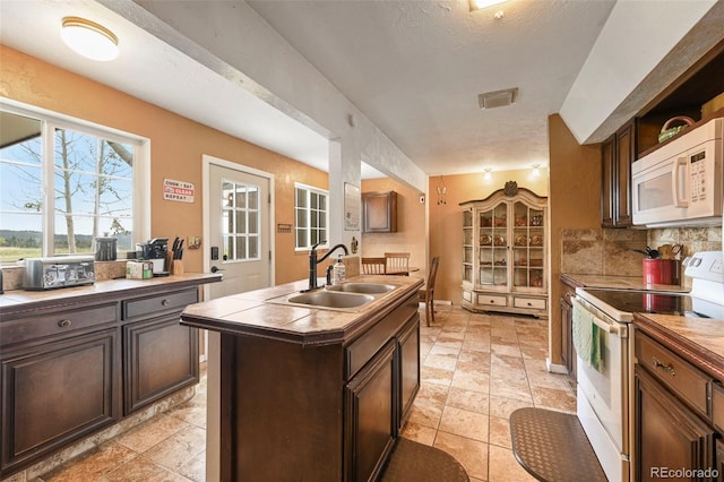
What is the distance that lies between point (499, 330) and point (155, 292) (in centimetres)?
388

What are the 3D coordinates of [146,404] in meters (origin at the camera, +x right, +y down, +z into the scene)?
(-1.46, 1.11, 2.01)

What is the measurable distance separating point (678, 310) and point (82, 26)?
333cm

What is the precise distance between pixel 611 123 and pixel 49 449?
13.4 ft

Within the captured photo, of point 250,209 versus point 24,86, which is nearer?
point 24,86

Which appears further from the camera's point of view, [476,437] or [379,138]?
[379,138]

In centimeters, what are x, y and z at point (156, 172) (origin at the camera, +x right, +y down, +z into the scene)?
(-180, -60, 259)

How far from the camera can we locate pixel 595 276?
8.54ft

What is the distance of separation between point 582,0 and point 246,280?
3615 millimetres

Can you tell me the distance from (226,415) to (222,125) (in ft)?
8.85

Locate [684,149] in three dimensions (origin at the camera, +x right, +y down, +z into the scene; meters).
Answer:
(1.64, -0.46, 1.50)

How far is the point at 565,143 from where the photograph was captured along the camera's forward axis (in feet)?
9.14

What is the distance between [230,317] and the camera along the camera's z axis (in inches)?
47.3

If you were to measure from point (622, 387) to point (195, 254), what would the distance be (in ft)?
10.9

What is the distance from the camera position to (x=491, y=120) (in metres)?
2.99

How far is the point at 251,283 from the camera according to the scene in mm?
3602

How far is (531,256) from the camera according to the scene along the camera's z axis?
4617 millimetres

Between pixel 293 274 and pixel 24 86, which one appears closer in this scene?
pixel 24 86

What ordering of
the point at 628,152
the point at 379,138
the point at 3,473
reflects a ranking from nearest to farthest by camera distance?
the point at 3,473, the point at 628,152, the point at 379,138

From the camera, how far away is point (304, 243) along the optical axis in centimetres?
461

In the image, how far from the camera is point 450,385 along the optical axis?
253 cm

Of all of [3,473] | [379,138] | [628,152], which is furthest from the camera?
[379,138]

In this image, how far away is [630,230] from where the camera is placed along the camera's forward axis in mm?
2676
